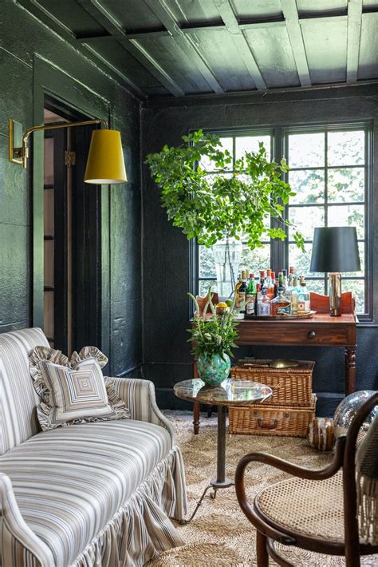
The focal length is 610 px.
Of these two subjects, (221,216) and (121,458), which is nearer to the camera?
(121,458)

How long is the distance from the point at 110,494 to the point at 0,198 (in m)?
1.63

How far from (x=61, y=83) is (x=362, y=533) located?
3.09 metres

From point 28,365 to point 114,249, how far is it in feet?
6.32

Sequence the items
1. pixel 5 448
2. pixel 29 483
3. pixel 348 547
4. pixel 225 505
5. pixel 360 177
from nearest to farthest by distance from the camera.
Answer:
pixel 348 547 → pixel 29 483 → pixel 5 448 → pixel 225 505 → pixel 360 177

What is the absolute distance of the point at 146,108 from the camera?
525cm

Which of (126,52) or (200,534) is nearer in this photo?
(200,534)

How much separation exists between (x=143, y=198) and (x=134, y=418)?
2.63 metres

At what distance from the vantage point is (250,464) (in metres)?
3.79

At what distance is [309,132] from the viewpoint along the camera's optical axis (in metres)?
5.02

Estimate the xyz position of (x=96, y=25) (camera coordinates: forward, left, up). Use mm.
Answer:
(3629, 553, 1535)

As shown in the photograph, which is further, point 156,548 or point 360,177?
point 360,177

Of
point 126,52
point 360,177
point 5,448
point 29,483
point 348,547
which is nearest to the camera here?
point 348,547

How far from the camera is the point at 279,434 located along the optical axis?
14.4 ft

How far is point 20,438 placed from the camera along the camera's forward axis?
2645 mm

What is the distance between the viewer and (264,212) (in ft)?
15.9

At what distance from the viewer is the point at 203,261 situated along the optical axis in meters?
5.23

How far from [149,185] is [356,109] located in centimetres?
180

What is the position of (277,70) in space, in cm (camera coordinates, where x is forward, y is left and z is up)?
(454, -66, 158)

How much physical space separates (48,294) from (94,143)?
1856 mm

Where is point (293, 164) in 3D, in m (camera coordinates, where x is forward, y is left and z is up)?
(5.05, -0.86, 0.99)

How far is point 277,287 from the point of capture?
4699mm

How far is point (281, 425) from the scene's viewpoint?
439 centimetres
